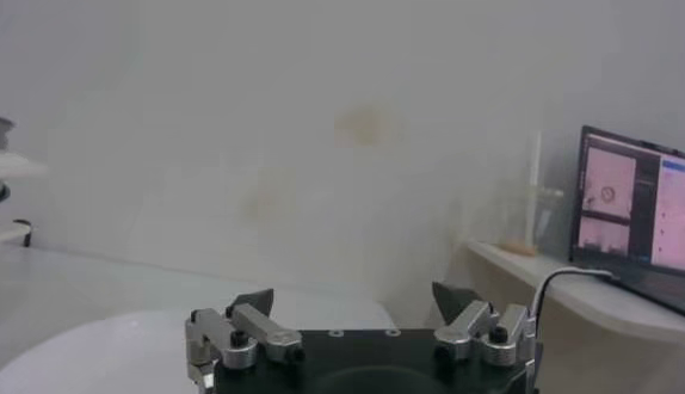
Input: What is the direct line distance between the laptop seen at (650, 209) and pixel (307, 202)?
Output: Around 644 millimeters.
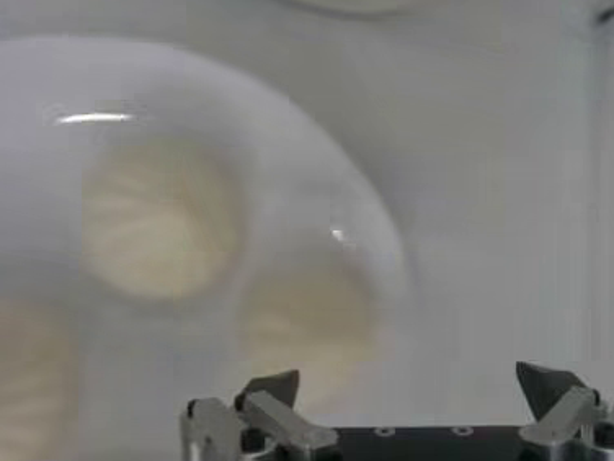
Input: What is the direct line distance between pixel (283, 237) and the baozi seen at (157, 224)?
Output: Around 69 millimeters.
